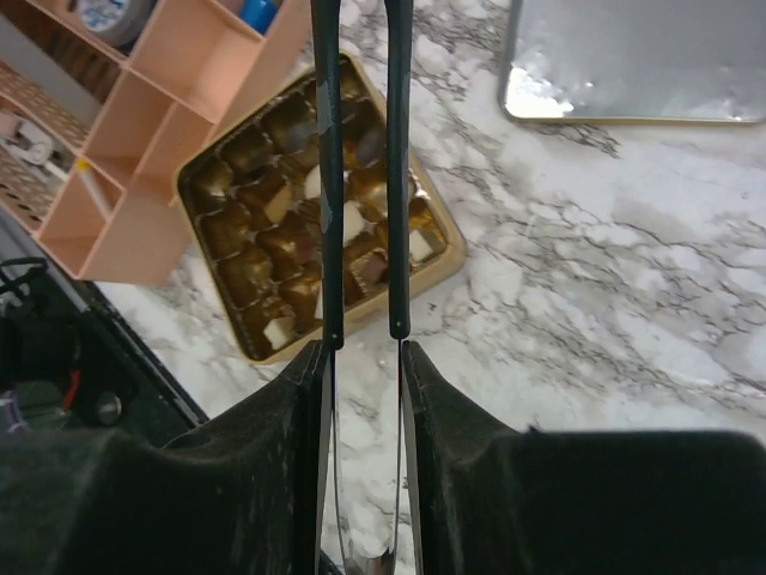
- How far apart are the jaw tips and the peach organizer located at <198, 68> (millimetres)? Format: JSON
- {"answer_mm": 381}
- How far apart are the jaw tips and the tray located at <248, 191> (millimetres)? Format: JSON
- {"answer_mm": 265}
